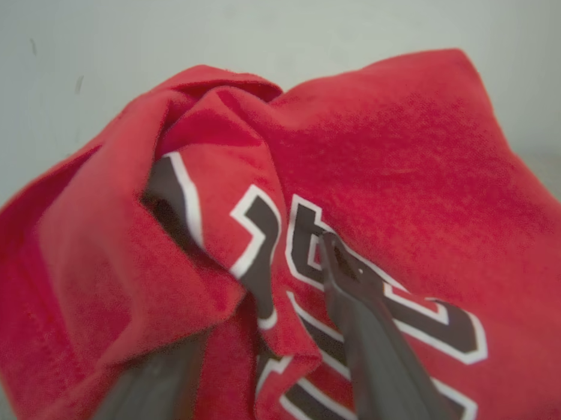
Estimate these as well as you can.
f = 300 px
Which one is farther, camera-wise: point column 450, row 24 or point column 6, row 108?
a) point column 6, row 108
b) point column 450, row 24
b
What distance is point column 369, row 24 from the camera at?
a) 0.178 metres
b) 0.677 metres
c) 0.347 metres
c
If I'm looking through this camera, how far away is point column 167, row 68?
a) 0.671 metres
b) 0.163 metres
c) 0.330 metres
c
